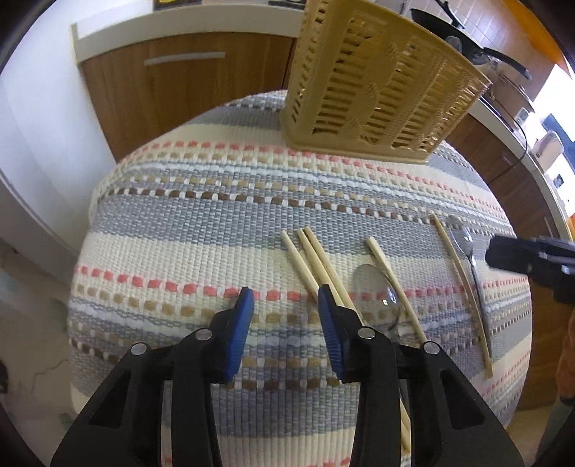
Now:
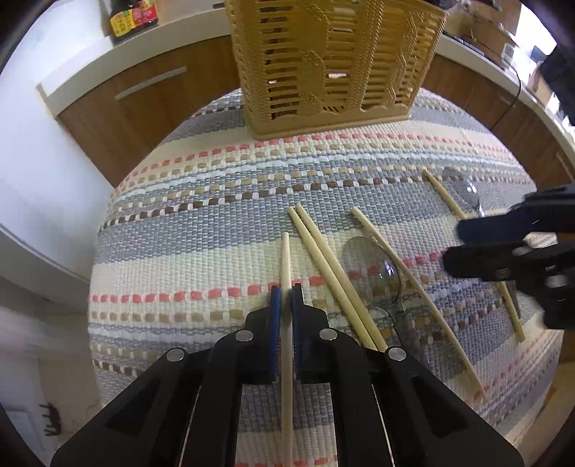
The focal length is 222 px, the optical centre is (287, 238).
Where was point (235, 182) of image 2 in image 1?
[265, 184]
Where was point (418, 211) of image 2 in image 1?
[423, 250]
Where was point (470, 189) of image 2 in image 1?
[466, 238]
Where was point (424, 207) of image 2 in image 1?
[428, 248]
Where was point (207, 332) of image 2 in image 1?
hidden
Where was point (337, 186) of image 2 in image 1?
[360, 213]
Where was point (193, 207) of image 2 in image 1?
[218, 198]
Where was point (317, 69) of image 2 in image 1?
[370, 100]
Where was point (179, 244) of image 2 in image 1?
[196, 233]
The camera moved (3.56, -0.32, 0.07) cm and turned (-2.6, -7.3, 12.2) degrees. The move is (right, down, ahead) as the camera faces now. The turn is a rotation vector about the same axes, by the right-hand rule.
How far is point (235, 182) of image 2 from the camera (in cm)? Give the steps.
In image 1: (265, 184)
Lens distortion: small
With the camera's turn undone = (265, 184) rotated by (2.6, 7.3, -12.2) degrees = (281, 177)
Disparity in x = 281 - 235 = 46 px
Pixels from centre = 281 - 287 = -6 px
Depth = (focal length · move right - pixels from centre · move ahead) / disparity = (222 · 3.56 - (-6) · 0.07) / 46 = (790.32 - (-0.42)) / 46 = 790.74 / 46 = 17.2 cm
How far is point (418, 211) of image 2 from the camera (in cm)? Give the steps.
In image 1: (423, 250)
Lens distortion: too large to triangulate
Depth ≈ 15.3 cm
